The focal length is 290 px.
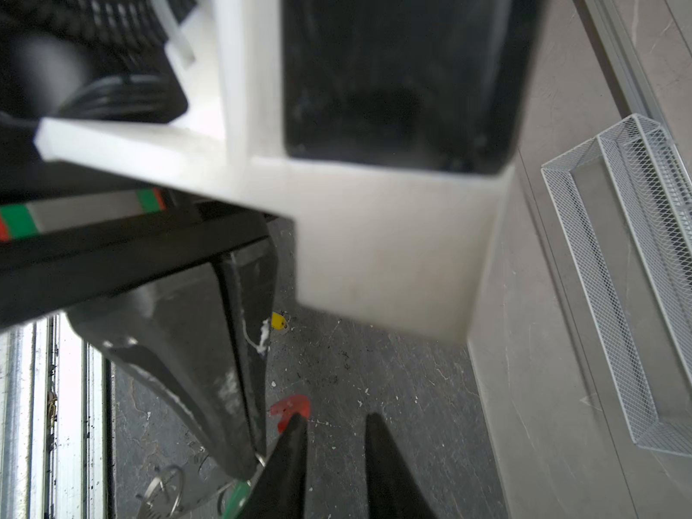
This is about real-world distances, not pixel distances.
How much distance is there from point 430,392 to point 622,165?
0.51m

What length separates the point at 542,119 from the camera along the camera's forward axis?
63.4 centimetres

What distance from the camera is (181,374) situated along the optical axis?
0.08m

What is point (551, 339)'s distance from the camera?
2.043 feet

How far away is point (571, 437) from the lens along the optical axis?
23.57 inches

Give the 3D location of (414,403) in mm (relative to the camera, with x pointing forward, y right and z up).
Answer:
(596, 139, -274)

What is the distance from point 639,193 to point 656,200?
2.4cm

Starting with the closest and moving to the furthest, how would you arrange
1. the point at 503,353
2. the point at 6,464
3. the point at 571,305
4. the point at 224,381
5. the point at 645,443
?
the point at 224,381 → the point at 6,464 → the point at 645,443 → the point at 571,305 → the point at 503,353

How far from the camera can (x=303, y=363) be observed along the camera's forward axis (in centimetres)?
48.3

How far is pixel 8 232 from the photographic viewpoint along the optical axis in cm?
4.9

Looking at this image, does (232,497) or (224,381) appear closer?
(224,381)

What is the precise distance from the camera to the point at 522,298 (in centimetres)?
66.6

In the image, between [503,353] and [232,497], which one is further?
[503,353]

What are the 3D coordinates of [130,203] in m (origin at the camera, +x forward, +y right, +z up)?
(0.065, -0.049, 0.012)

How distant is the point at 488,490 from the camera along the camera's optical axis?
65.3 centimetres

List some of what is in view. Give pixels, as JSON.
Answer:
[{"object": "yellow key", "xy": [278, 320]}, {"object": "mint green key tag", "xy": [239, 494]}]

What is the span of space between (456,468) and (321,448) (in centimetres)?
33.5

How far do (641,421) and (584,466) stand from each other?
0.613 feet
